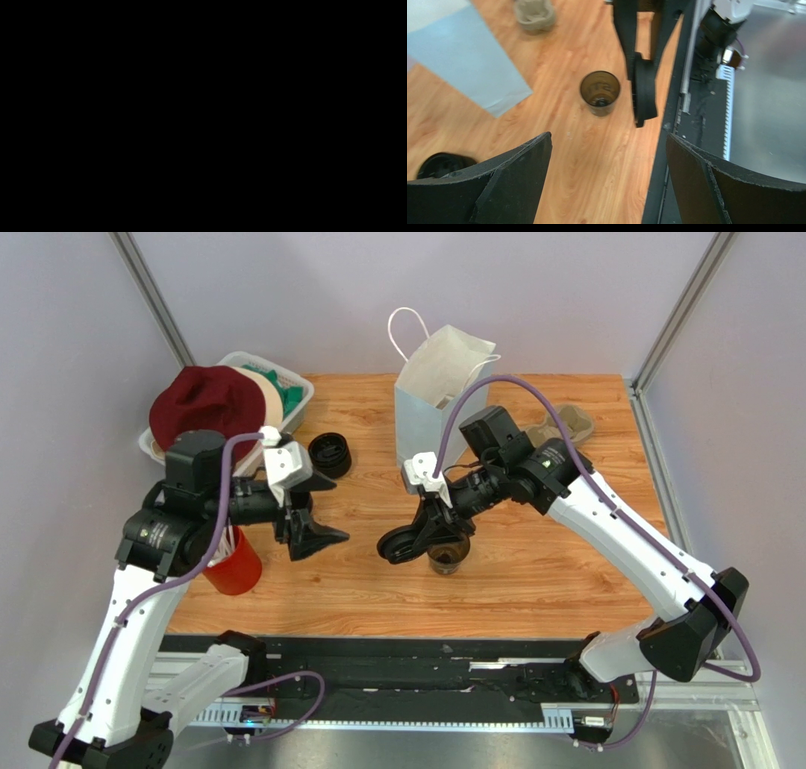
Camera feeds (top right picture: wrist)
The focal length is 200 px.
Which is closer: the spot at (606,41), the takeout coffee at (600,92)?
The takeout coffee at (600,92).

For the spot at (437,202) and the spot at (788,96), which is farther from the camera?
The spot at (788,96) is more distant.

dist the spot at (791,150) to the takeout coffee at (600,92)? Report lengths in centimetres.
About 48.2 centimetres, straight-line.

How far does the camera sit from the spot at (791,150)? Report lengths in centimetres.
The spot at (791,150) sits about 47.8 centimetres away.

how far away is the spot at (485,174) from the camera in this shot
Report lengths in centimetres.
It's roughly 7.3 centimetres from the lens.

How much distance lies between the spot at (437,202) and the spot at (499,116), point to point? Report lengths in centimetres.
I get 51.4 centimetres.

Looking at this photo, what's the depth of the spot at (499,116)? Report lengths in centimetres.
It's 50.9 centimetres away.

